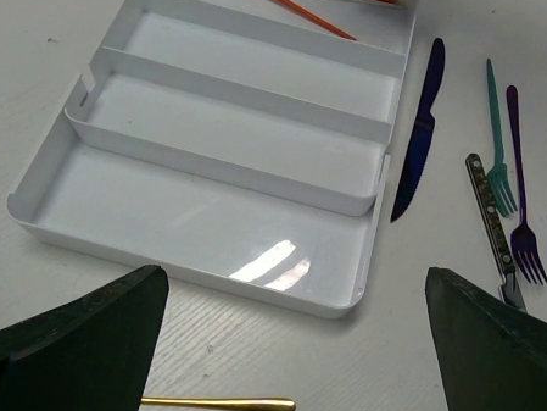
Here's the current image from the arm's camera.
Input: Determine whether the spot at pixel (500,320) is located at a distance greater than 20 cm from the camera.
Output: Nope.
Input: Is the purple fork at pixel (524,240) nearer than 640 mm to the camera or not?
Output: Yep.
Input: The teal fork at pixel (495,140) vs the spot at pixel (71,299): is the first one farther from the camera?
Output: Yep.
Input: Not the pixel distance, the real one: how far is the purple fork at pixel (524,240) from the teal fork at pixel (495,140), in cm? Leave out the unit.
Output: 10.2
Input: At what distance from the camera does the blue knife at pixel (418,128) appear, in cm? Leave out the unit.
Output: 44.7
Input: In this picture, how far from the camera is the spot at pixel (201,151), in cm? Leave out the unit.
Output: 42.7
